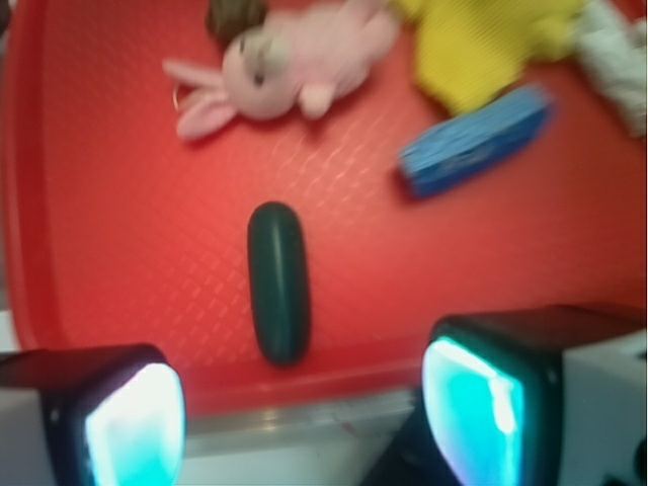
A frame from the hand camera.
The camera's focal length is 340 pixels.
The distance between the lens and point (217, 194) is 16.5 centimetres.
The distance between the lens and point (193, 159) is 16.7 centimetres.
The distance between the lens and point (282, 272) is 13.4 centimetres.
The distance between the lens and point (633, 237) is 14.9 centimetres.
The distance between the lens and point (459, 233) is 15.5 centimetres.
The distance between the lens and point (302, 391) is 13.5 centimetres.
